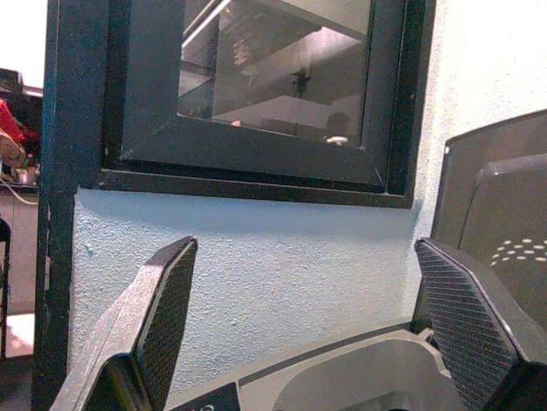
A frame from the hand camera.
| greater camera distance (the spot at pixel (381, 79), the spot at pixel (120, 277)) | The spot at pixel (381, 79). |
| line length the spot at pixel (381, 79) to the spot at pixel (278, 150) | 28 centimeters. |
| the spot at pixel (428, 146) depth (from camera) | 68 centimeters. |
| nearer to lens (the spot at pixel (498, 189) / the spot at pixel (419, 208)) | The spot at pixel (498, 189). |
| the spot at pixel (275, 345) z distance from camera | 57 centimeters. |
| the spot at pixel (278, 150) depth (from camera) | 55 centimeters. |
